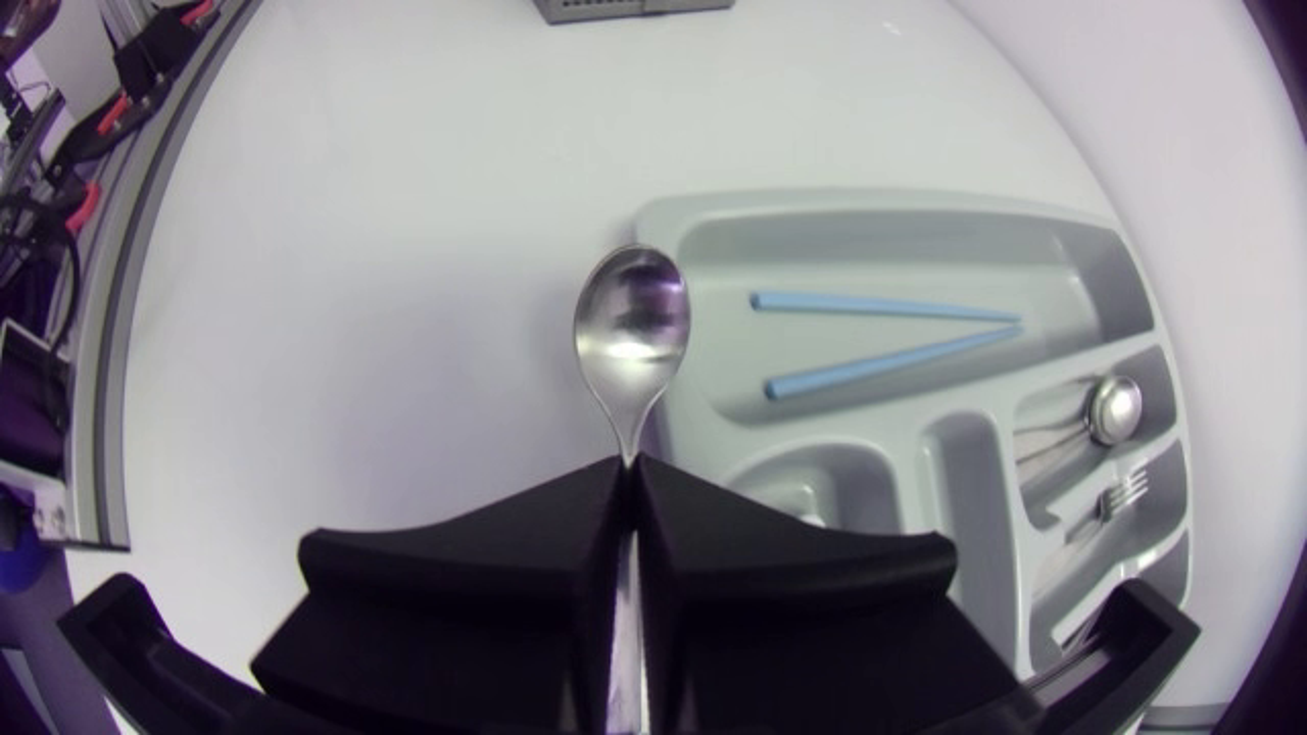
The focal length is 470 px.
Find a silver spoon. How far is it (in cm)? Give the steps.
Pixel: (630, 329)
Opposite edges: (575, 327), (672, 374)
Size in the image = √((672 − 575)² + (374 − 327)²) = 108 px
True size ≈ 2.5 cm
Distance = focal length × true size ÷ size in the image = 470 × 2.5 ÷ 108 = 10.9 cm
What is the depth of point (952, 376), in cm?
18.3
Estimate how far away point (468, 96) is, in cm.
21.4
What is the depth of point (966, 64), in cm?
32.4
